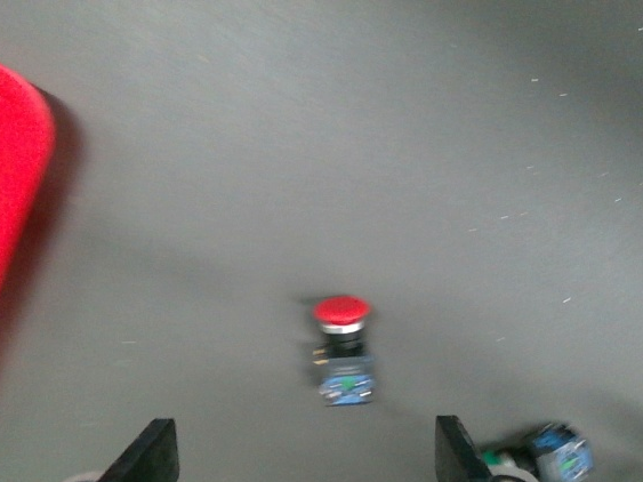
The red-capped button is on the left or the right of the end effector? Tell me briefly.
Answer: To bring the tool in line with the red-capped button, nudge it right.
